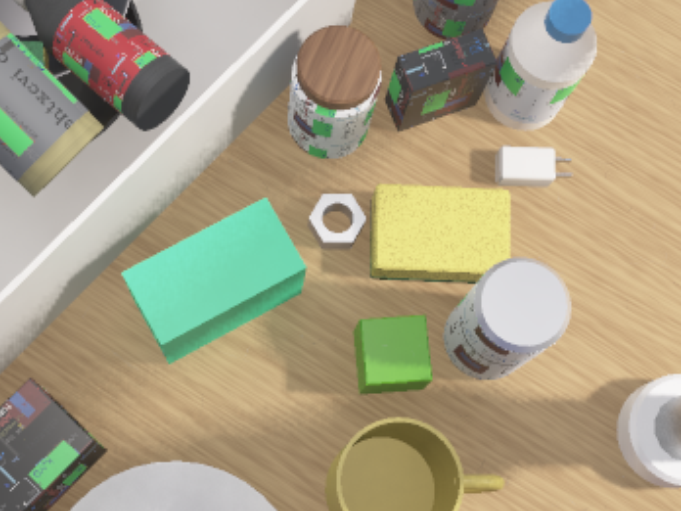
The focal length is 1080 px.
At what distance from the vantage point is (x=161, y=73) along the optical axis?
75.6 cm

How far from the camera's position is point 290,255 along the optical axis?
2.517 feet

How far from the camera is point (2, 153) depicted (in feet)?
2.349

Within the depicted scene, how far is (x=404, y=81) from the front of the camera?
32.29 inches

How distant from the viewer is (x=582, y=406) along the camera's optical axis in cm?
83.6

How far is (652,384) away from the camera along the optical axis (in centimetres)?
81.1

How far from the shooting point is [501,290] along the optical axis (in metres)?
0.727

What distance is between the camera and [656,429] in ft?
2.613

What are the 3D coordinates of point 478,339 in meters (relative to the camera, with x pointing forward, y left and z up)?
(0.742, -0.094, -0.058)

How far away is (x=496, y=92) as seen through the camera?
2.849 feet
